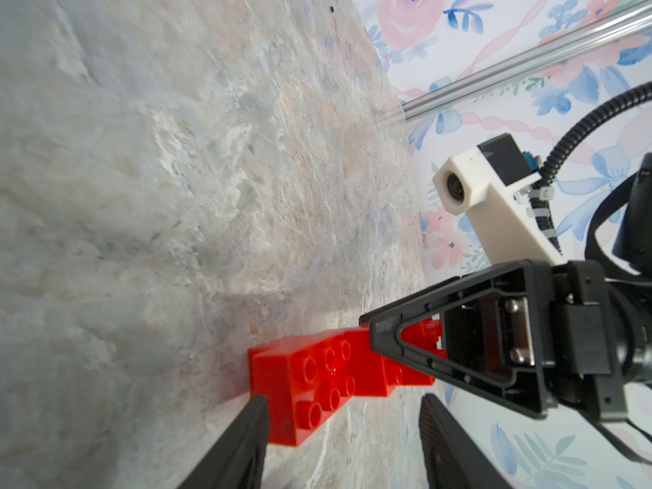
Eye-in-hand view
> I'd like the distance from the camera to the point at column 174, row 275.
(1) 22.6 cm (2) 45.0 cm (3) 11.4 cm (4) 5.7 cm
3
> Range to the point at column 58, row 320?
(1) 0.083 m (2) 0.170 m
1
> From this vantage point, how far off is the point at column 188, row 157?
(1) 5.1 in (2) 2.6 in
1
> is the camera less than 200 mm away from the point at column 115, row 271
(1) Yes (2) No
1
